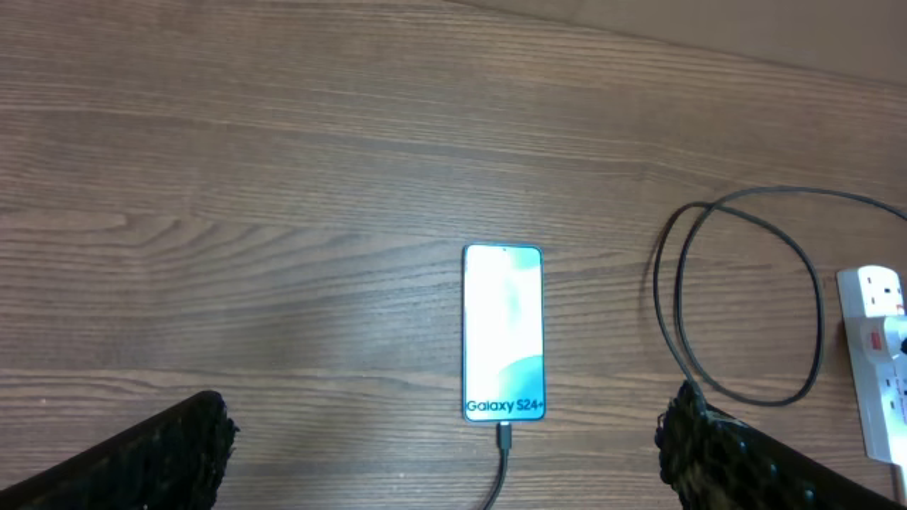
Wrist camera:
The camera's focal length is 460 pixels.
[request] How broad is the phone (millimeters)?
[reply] 74
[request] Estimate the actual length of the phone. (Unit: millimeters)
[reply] 155
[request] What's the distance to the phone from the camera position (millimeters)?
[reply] 425
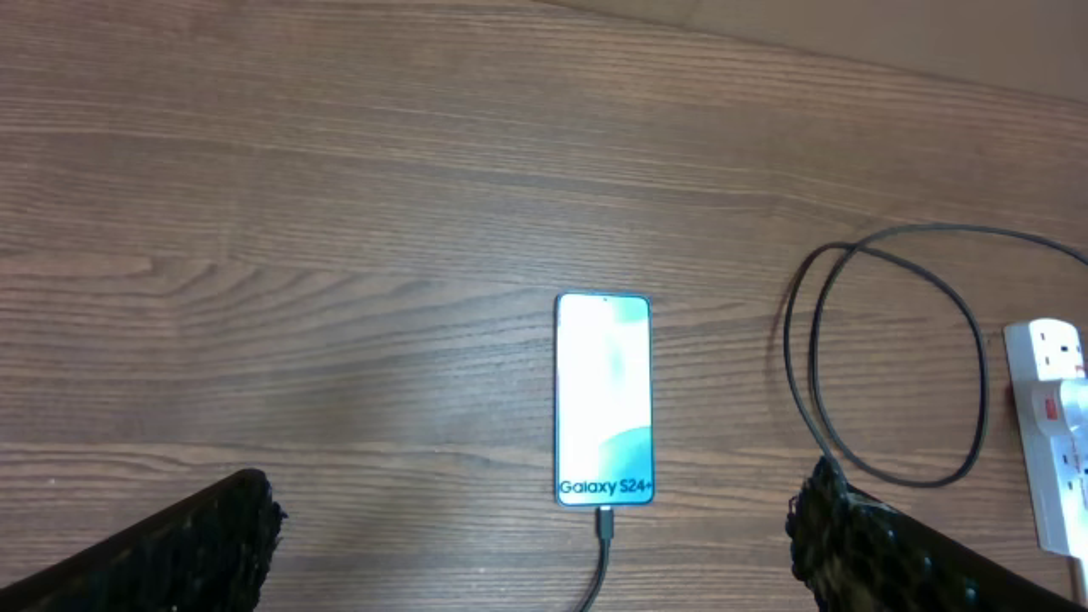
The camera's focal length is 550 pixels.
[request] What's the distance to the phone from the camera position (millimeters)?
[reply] 426
